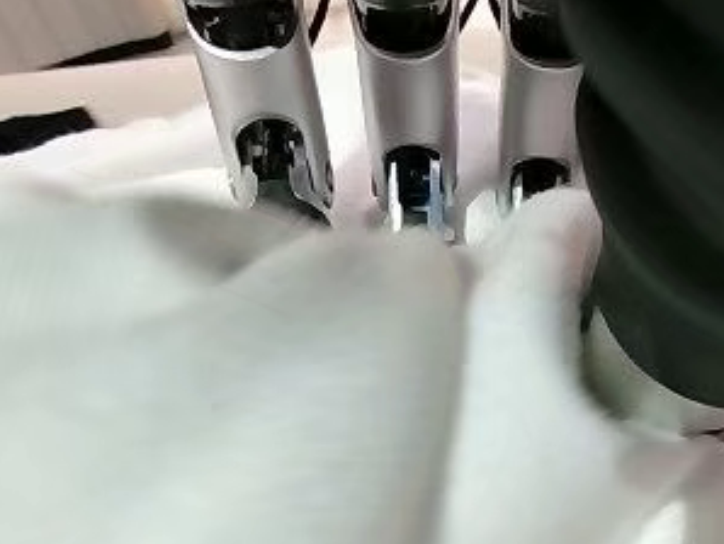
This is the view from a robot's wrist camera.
Distance (pixel (x=606, y=88), pixel (x=241, y=537)) (centimetres) = 6
pixel (x=280, y=142) camera depth (centimetres) = 14
lens-to-pixel (x=431, y=91) distance (centimetres) = 13
est. distance pixel (x=280, y=142) to pixel (x=523, y=93) (centimetres) = 4
pixel (x=606, y=88) distance from lens (centimetres) = 6
more distant of pixel (x=241, y=537) / pixel (x=523, y=93) = pixel (x=523, y=93)
camera depth of pixel (x=246, y=166) (centimetres) = 14
distance between pixel (x=511, y=139) and pixel (x=246, y=166) (centimetres) = 5
